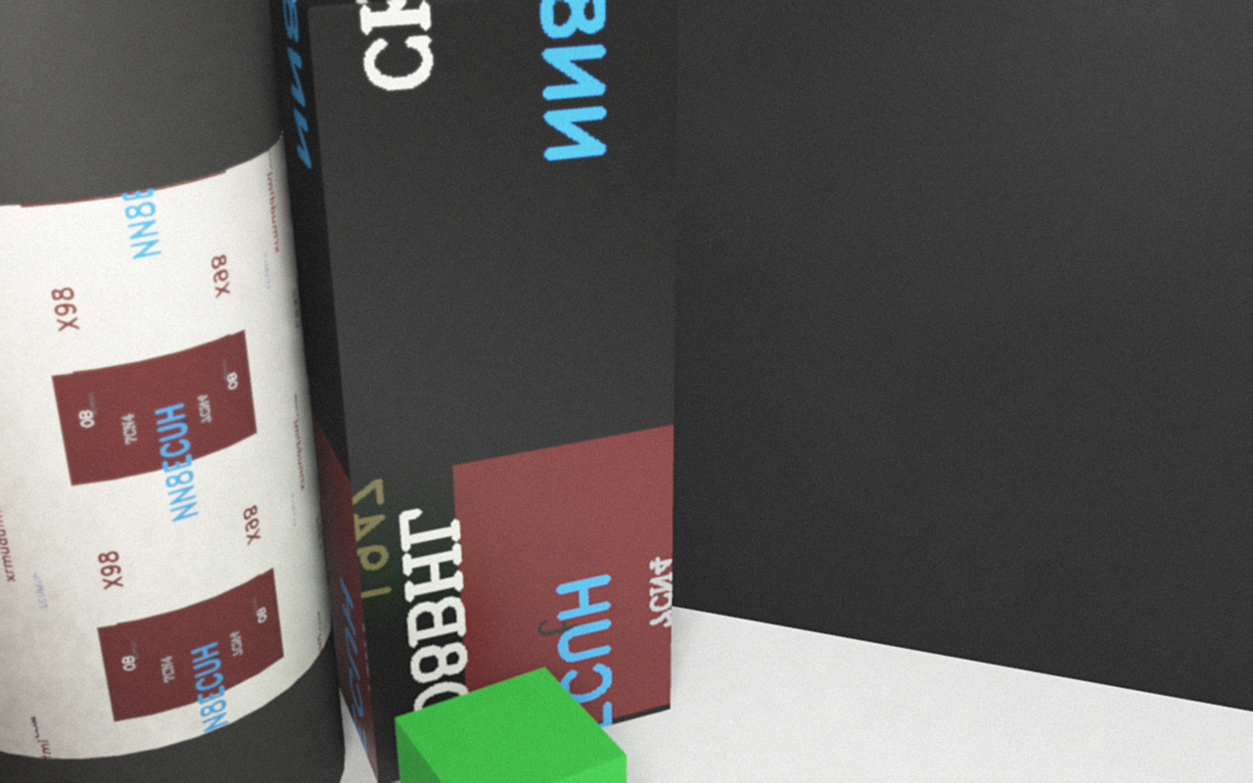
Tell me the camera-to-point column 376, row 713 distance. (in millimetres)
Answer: 330 mm.
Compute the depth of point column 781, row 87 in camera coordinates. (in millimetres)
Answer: 619 mm.
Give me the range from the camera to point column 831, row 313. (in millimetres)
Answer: 651 mm.
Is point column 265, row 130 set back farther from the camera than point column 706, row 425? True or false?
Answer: False.
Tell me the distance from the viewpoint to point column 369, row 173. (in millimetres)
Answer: 281 mm.
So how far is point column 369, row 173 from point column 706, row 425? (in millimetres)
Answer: 428 mm.
